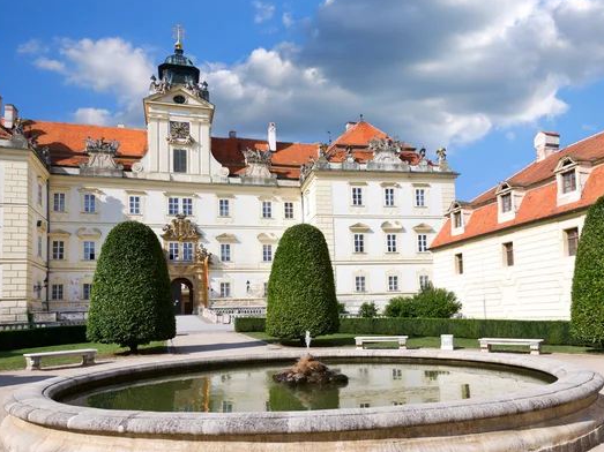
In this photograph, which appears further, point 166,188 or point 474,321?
point 166,188

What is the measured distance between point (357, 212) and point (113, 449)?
3337 centimetres

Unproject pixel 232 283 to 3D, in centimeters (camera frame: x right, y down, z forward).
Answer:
(-484, 399, 3848)

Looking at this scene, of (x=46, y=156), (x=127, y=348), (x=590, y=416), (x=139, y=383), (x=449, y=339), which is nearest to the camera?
(x=590, y=416)

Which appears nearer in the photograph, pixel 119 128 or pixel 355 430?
pixel 355 430

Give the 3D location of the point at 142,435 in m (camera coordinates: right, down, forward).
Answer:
(-1.59, 2.09, 5.53)

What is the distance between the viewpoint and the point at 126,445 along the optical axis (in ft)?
18.4

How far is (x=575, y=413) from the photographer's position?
6486 mm

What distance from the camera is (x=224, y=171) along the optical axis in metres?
39.7

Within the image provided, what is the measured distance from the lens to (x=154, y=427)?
5429 millimetres

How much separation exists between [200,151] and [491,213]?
22.0 meters

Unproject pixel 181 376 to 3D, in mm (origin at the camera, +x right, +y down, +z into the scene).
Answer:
(-2462, 3092, 11329)

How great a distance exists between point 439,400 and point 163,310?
1231 centimetres

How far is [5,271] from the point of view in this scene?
31376mm

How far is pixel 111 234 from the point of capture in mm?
18664

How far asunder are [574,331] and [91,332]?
14800mm

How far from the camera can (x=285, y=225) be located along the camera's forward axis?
4019 cm

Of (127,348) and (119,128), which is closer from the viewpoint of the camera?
(127,348)

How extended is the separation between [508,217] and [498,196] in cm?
130

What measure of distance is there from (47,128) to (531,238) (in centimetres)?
3424

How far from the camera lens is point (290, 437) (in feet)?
17.5

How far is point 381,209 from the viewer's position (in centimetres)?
3879

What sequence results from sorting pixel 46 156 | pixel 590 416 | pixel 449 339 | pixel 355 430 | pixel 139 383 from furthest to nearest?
pixel 46 156, pixel 449 339, pixel 139 383, pixel 590 416, pixel 355 430
